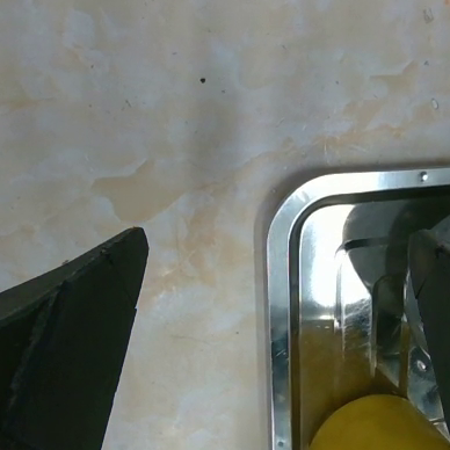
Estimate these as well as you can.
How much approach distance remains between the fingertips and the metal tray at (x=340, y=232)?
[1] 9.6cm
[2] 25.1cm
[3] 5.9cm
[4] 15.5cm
3
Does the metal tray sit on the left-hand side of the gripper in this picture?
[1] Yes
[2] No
2
